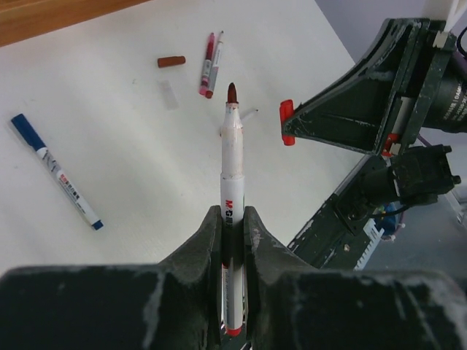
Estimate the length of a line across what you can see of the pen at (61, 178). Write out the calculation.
Real size ≈ 13.7 cm
Edges: (16, 116), (98, 229)
Apparent size = sqrt((98 - 16)^2 + (229 - 116)^2) = 140 px
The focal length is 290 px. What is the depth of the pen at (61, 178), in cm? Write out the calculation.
Depth = focal length * real size / apparent size = 290 * 13.7 / 140 = 28.4 cm
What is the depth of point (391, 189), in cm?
46.6
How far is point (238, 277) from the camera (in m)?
0.13
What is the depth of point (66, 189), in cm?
28.5
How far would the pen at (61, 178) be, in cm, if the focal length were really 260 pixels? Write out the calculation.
Depth = focal length * real size / apparent size = 260 * 13.7 / 140 = 25.4 cm
